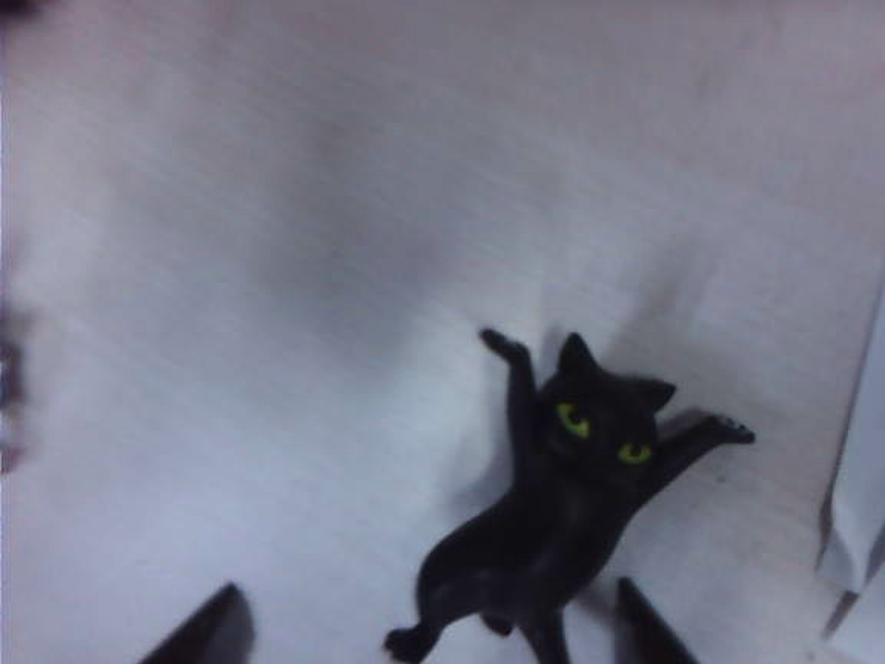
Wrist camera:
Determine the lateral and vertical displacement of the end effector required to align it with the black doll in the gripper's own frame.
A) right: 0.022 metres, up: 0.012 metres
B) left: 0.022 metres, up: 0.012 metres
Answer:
A) right: 0.022 metres, up: 0.012 metres
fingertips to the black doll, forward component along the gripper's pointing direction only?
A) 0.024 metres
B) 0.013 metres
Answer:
B) 0.013 metres
